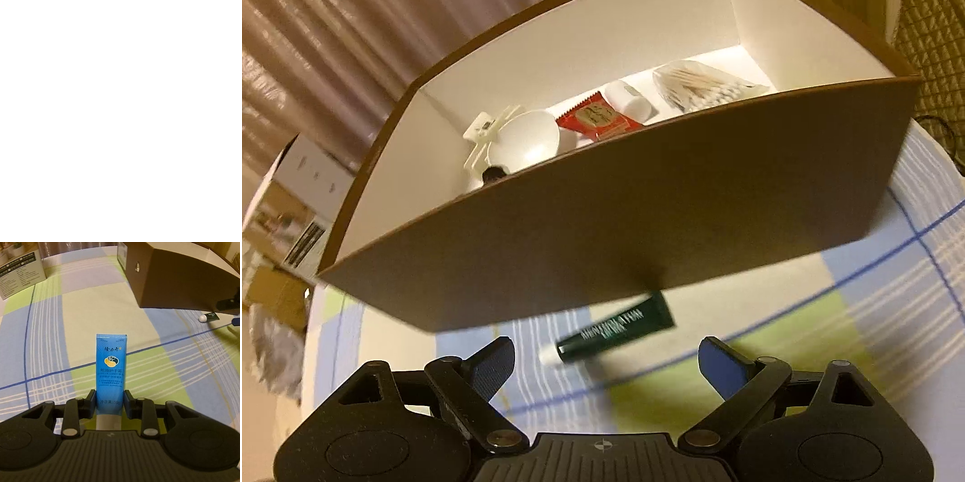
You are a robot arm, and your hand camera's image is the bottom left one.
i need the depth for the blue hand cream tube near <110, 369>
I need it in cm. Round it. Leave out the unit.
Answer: 13
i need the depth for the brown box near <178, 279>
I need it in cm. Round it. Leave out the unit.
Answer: 18
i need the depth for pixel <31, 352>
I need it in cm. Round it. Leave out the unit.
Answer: 18
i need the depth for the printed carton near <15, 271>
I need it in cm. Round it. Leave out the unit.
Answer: 19
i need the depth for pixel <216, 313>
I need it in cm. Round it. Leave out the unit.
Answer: 27
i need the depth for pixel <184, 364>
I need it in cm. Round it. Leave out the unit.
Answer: 20
